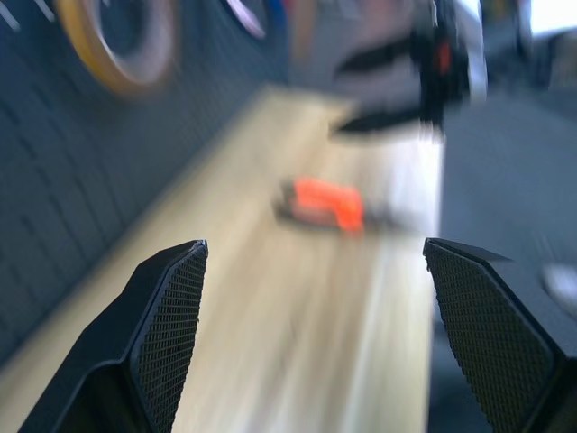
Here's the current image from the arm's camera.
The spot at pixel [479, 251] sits nine centimetres from the camera.
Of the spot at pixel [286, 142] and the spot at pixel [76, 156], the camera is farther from the spot at pixel [286, 142].
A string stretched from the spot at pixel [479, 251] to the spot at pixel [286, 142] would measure forty centimetres.
